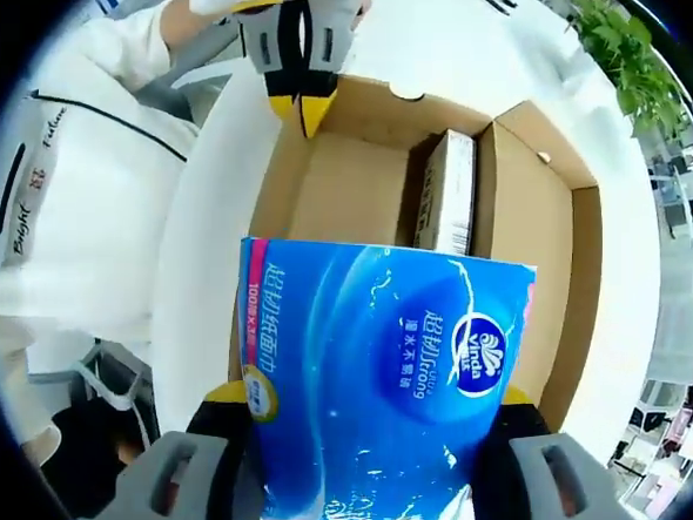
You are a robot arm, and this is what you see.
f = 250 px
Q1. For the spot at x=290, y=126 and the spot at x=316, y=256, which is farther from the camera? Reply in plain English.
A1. The more distant is the spot at x=290, y=126.

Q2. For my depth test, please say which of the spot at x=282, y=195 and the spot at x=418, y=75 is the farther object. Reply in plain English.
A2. The spot at x=282, y=195 is farther.

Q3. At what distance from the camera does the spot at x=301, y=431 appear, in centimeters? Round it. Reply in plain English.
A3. It's about 6 cm away.

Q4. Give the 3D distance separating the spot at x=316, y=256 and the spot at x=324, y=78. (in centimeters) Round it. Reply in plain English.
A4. Estimated: 15 cm.

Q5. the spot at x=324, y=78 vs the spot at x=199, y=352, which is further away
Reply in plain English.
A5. Looks like the spot at x=199, y=352.

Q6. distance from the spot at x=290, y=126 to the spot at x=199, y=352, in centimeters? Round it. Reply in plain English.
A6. Around 24 cm, point to point.

